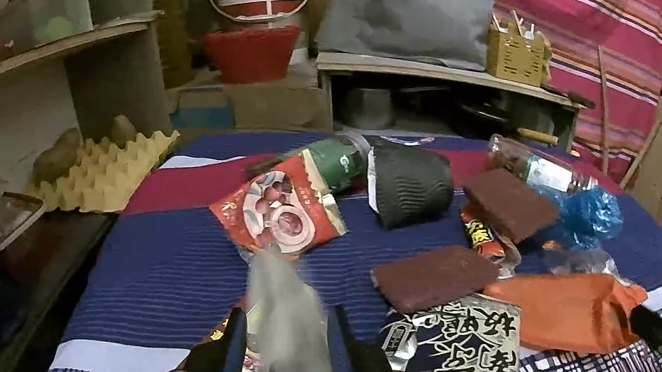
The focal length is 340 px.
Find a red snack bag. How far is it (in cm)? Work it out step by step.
Pixel: (287, 212)
Opposite edges: (257, 176), (299, 254)
Span in the image = sqrt((299 - 257)^2 + (254 - 176)^2) = 89 px
Actual span ≈ 7.0 cm
Distance = focal length * actual span / span in the image = 340 * 7.0 / 89 = 26.7 cm
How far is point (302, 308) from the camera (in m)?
0.142
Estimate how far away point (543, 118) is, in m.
0.712
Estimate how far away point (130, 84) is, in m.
0.632
